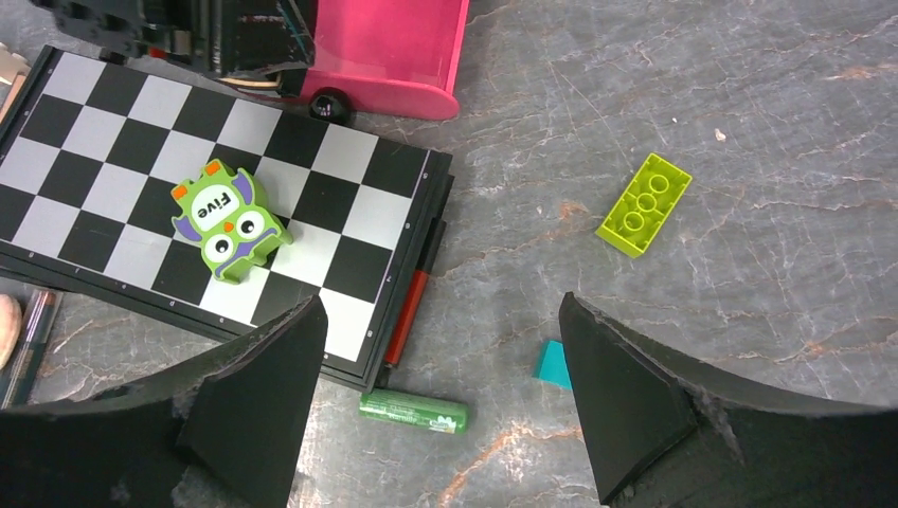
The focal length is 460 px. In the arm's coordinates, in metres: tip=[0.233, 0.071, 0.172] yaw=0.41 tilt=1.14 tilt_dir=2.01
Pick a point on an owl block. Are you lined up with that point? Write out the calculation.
Owl block: pixel (228, 220)
Going straight down, the gripper lands at: (460, 340)
Gap right in the picture ≈ -0.138 m
Gap up in the picture ≈ 0.068 m
Picture right, in the arm's axes = (cos(yaw), sin(yaw)) = (cos(0.41), sin(0.41)) = (0.917, 0.399)
Picture up, in the arm's axes = (-sin(yaw), cos(yaw)) = (-0.399, 0.917)
Move = gap right * picture right + gap up * picture up = -0.138 * (0.917, 0.399) + 0.068 * (-0.399, 0.917) = (-0.154, 0.007) m
Goal = tip + move = (0.233, 0.071) + (-0.154, 0.007) = (0.079, 0.078) m
Distance to move = sqrt((-0.154)^2 + 0.007^2) = 0.154 m
Lined up (within 0.02 m)? 0.154 >= 0.02, so no
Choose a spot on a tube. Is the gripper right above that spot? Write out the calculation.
Tube: pixel (413, 411)
Going straight down, the gripper lands at: (460, 340)
Gap right in the picture ≈ -0.028 m
Gap up in the picture ≈ -0.045 m
Picture right, in the arm's axes = (cos(yaw), sin(yaw)) = (cos(0.41), sin(0.41)) = (0.917, 0.399)
Picture up, in the arm's axes = (-sin(yaw), cos(yaw)) = (-0.399, 0.917)
Move = gap right * picture right + gap up * picture up = -0.028 * (0.917, 0.399) + (-0.045) * (-0.399, 0.917) = (-0.008, -0.052) m
Goal = tip + move = (0.233, 0.071) + (-0.008, -0.052) = (0.225, 0.019) m
Distance to move = sqrt((-0.008)^2 + (-0.052)^2) = 0.053 m
Lined up (within 0.02 m)? 0.053 >= 0.02, so no
